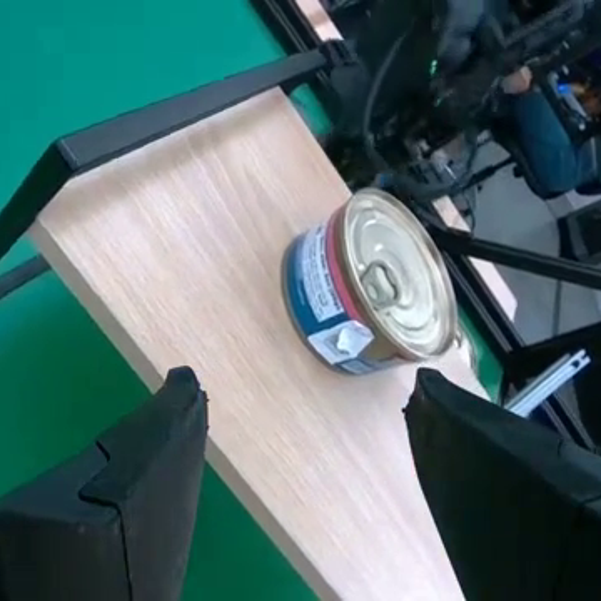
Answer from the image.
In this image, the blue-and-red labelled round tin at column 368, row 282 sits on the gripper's right.
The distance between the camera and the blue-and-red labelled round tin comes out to 0.237 meters.
